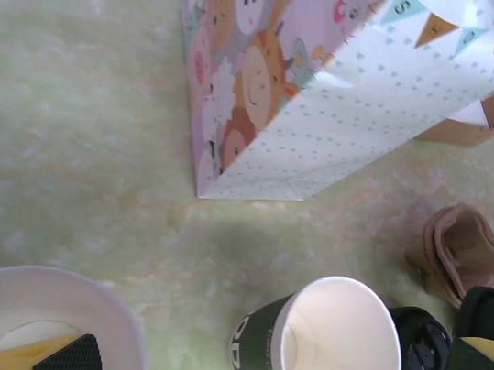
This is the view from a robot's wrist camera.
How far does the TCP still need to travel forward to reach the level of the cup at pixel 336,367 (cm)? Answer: 11.0 cm
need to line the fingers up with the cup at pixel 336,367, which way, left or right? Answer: Right
